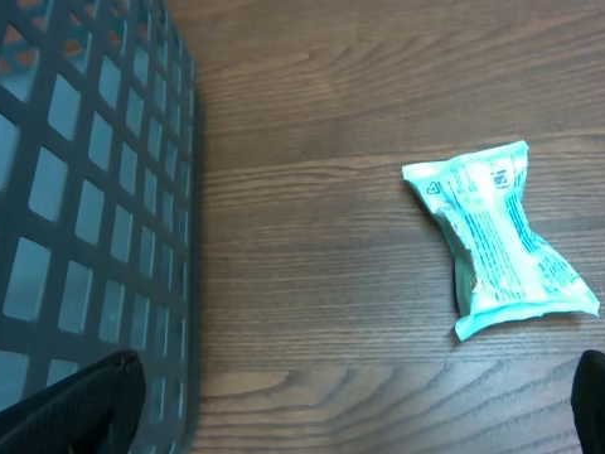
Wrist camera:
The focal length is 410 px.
fingertip distance (the teal snack packet at (518, 283)) (cm):
17.0
